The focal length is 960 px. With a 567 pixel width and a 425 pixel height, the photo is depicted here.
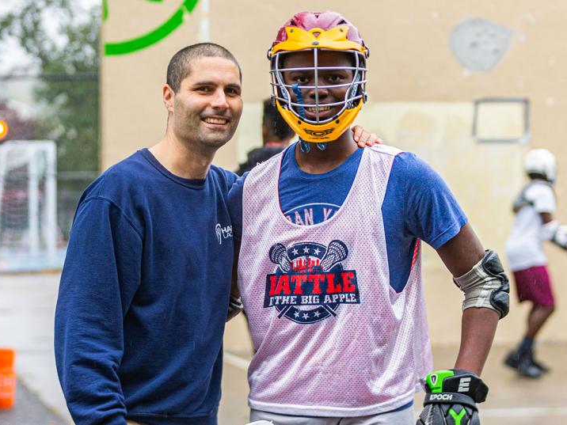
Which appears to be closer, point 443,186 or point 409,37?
point 443,186

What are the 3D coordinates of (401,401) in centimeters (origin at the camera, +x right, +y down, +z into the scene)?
(37, 60, 301)

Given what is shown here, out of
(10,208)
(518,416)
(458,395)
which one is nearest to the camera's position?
(458,395)

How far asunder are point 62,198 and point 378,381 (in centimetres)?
1991

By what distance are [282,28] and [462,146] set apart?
6.85m

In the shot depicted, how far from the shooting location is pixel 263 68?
9297 millimetres

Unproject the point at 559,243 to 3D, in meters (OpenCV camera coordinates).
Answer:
(2.45, 0.27, 8.48)

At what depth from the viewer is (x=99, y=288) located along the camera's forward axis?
2.81 m

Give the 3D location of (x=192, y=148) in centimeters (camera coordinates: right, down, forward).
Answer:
(-30, -21, 312)

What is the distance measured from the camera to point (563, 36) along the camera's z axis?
970cm

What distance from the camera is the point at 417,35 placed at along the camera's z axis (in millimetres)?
9533

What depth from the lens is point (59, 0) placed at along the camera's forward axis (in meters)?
25.8

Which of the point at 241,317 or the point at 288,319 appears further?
the point at 241,317

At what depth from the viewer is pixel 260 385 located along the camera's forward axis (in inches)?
122

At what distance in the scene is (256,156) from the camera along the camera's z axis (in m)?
5.64

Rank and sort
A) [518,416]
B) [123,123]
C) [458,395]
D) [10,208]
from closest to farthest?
[458,395] < [518,416] < [123,123] < [10,208]

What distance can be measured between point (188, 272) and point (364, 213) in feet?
1.90

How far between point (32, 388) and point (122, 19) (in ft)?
11.5

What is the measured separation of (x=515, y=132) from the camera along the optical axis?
972cm

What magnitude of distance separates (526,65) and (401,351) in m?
7.26

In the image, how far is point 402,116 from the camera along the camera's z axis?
9.63 m

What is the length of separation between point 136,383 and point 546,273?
20.1ft

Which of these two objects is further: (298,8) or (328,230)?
(298,8)
